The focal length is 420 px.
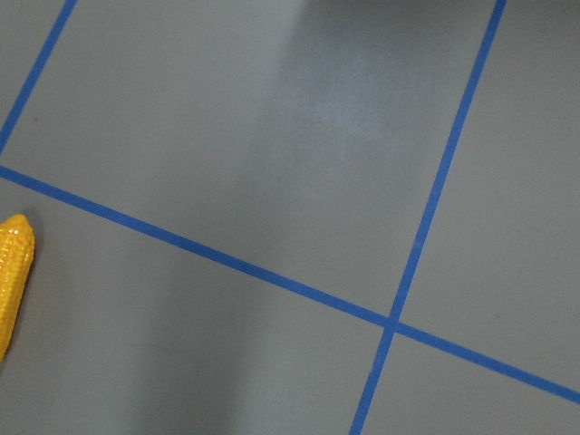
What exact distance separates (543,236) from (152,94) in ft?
1.323

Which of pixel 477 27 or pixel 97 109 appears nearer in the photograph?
pixel 97 109

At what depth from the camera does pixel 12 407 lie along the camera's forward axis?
36.2cm

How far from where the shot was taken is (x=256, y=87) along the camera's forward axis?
16.13 inches

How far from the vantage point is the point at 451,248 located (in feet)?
1.312

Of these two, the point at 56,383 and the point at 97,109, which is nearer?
the point at 56,383

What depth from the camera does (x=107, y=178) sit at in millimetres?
391

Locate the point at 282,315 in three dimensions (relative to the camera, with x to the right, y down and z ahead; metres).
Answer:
(-0.007, 0.092, 0.384)

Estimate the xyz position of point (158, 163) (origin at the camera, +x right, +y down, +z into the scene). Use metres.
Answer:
(-0.125, -0.050, 0.396)

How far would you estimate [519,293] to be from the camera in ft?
1.307

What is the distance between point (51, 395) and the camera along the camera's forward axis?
1.197ft

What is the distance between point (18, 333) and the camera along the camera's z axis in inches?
14.57

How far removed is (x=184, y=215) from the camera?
39.1 centimetres

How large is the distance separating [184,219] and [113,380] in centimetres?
15.4

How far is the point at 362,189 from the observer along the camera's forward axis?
1.320ft

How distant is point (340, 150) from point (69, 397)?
0.331 m

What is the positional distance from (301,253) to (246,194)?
0.076 metres

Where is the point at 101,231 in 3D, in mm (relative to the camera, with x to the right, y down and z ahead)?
(-174, 14, 385)

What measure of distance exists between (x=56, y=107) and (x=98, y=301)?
18.8cm

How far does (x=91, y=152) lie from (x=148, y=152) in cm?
5.3

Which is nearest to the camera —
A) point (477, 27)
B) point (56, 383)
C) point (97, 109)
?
point (56, 383)

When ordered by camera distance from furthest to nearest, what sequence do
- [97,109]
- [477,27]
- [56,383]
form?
[477,27] > [97,109] > [56,383]

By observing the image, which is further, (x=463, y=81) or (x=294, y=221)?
(x=463, y=81)
